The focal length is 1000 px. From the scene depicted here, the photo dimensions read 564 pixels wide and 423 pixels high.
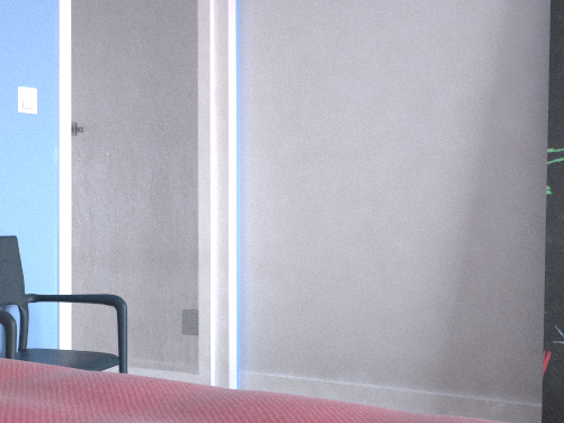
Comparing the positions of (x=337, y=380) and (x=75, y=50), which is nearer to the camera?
(x=337, y=380)

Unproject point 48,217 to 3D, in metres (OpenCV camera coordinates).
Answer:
(-0.74, 0.02, 3.13)

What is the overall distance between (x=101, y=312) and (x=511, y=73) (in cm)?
197

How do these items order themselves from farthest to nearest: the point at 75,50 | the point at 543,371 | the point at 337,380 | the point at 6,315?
the point at 75,50, the point at 337,380, the point at 543,371, the point at 6,315

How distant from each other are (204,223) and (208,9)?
2.84ft

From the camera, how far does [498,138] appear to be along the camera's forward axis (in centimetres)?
353

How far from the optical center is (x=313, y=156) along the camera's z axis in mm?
3900

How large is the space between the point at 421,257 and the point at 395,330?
0.29 meters

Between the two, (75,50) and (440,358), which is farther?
(75,50)

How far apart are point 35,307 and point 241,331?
1.18 metres

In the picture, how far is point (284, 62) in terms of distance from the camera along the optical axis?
3.96 metres

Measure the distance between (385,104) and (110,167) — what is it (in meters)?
1.24

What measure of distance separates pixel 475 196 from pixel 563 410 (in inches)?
31.2

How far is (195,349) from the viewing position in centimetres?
406

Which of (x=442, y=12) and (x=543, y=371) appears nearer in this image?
(x=543, y=371)

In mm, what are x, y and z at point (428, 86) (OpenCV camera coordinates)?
(530, -457, 3655)

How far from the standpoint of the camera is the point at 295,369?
3.95 meters

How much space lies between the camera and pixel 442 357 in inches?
143

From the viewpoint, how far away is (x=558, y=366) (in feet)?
10.6

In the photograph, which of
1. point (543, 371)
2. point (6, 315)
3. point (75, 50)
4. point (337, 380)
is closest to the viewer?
point (6, 315)

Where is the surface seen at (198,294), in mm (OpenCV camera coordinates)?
(-339, 335, 4038)

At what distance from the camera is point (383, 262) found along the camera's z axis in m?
3.76

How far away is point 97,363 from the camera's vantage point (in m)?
2.73
